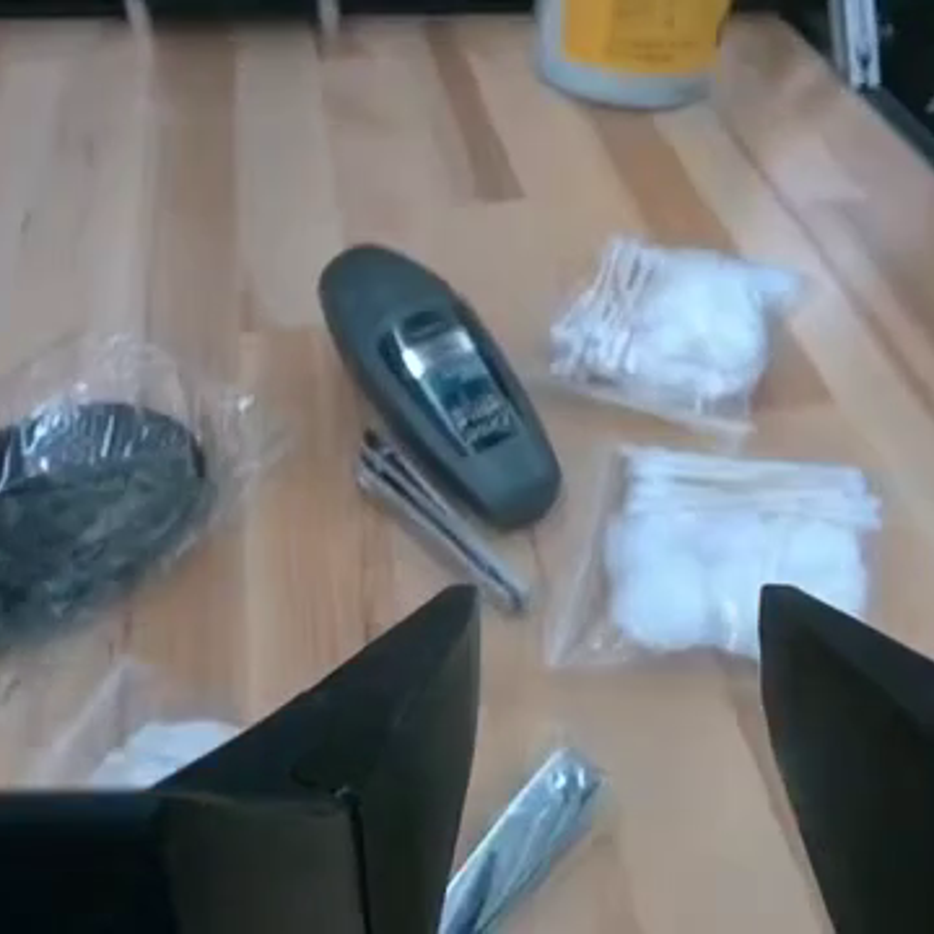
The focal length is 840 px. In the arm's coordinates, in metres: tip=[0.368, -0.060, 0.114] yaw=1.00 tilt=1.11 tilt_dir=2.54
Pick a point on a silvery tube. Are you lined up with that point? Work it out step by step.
Silvery tube: pixel (512, 836)
Where the gripper would land if lowered straight down: (567, 913)
Offset right in the picture: about -0.013 m
Offset up in the picture: about 0.017 m
Picture right, in the arm's axes = (cos(yaw), sin(yaw)) = (cos(1.00), sin(1.00)) = (0.540, 0.841)
Picture up, in the arm's axes = (-sin(yaw), cos(yaw)) = (-0.841, 0.540)
Move = offset right * picture right + offset up * picture up = -0.013 * (0.540, 0.841) + 0.017 * (-0.841, 0.540) = (-0.021, -0.002) m
Target = tip + move = (0.368, -0.060) + (-0.021, -0.002) = (0.347, -0.062) m
Length of the move = sqrt((-0.021)^2 + (-0.002)^2) = 0.021 m
Lined up (within 0.02 m)? 0.021 >= 0.02, so no
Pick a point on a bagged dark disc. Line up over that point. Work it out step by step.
Bagged dark disc: pixel (35, 507)
Where the gripper would land if lowered straight down: (567, 913)
Offset right in the picture: about -0.162 m
Offset up in the picture: about 0.105 m
Picture right, in the arm's axes = (cos(yaw), sin(yaw)) = (cos(1.00), sin(1.00)) = (0.540, 0.841)
Picture up, in the arm's axes = (-sin(yaw), cos(yaw)) = (-0.841, 0.540)
Move = offset right * picture right + offset up * picture up = -0.162 * (0.540, 0.841) + 0.105 * (-0.841, 0.540) = (-0.176, -0.080) m
Target = tip + move = (0.368, -0.060) + (-0.176, -0.080) = (0.192, -0.140) m
Length of the move = sqrt((-0.176)^2 + (-0.080)^2) = 0.193 m
Lined up before moving (within 0.02 m)? 0.193 >= 0.02, so no
